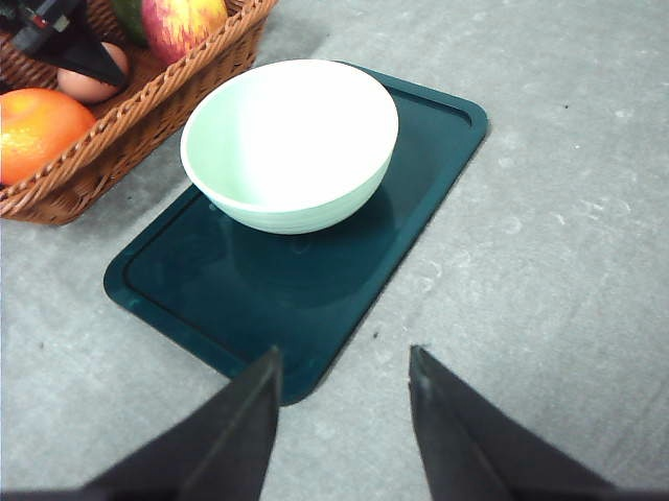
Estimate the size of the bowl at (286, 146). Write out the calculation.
True span: about 12.8 cm
Edge pixels: (181, 146), (393, 146)
Span in pixels = 393 - 181 = 212 px
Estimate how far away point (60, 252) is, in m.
0.33
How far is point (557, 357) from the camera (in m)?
0.26
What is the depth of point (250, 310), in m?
0.29
